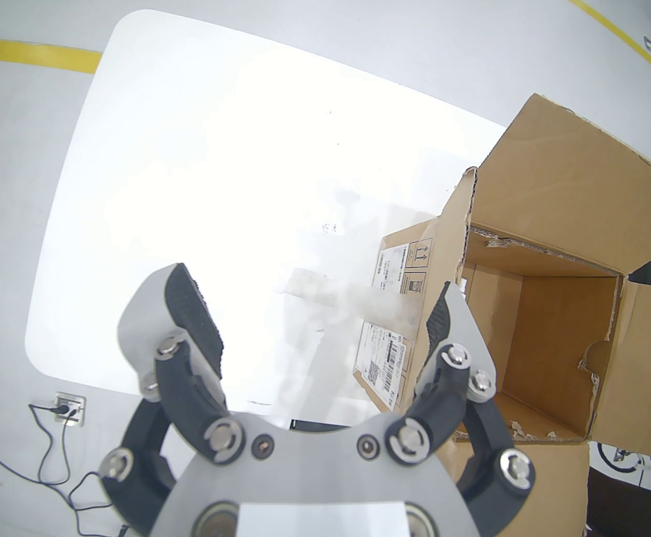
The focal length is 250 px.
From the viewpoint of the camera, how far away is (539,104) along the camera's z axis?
183 mm

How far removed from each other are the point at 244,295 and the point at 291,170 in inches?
8.28

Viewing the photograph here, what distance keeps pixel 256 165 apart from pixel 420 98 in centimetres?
31.8

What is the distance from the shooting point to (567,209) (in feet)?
0.82

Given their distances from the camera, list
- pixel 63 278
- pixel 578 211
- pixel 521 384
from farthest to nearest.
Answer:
pixel 521 384
pixel 63 278
pixel 578 211

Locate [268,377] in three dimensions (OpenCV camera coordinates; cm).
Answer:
(-9.0, 17.2, 38.5)

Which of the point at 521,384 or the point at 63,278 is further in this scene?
the point at 521,384

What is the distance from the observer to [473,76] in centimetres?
46.3

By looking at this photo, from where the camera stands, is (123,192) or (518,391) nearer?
(123,192)

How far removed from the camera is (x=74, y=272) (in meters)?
0.33

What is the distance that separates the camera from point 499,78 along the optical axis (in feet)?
1.56

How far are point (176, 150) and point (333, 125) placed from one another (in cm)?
25.0

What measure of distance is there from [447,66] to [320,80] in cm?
25.2

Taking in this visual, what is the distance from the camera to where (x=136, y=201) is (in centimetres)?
35.0

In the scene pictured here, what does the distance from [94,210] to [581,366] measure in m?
0.75

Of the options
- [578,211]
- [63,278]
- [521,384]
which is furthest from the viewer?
[521,384]

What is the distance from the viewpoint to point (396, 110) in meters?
0.43

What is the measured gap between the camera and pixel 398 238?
0.36 m

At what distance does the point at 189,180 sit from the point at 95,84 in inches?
8.26

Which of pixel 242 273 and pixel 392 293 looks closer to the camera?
pixel 392 293

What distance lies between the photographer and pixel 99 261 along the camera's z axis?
34.0 centimetres

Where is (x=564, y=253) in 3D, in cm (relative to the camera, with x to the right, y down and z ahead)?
(29.2, -1.8, 29.3)

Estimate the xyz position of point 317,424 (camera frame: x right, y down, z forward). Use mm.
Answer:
(-13, 258, 399)
